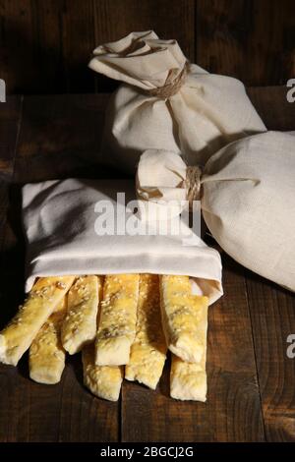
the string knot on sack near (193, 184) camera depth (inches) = 38.8
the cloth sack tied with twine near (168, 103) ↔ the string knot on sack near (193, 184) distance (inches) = 4.2
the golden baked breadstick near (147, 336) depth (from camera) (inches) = 37.0
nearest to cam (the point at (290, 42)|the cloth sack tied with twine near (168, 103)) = cloth sack tied with twine near (168, 103)
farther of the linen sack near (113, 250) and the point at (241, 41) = point at (241, 41)
